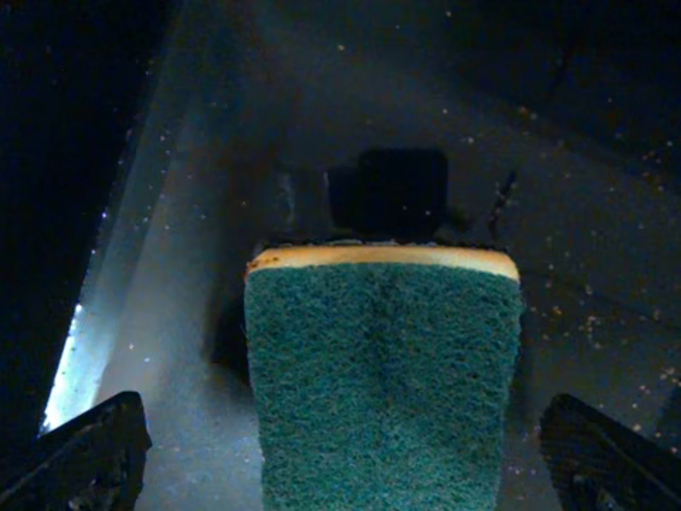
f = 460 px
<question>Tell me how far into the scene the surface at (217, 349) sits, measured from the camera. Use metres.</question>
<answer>Around 0.129 metres.</answer>
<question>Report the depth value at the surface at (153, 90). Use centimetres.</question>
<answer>Around 12.1 centimetres.</answer>
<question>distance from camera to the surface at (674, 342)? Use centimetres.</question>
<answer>Around 11.6 centimetres.</answer>
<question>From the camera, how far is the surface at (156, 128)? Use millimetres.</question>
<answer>Around 124 millimetres.</answer>
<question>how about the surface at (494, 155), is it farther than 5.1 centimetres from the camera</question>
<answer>Yep.</answer>
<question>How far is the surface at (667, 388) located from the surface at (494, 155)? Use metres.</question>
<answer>Around 0.075 metres.</answer>
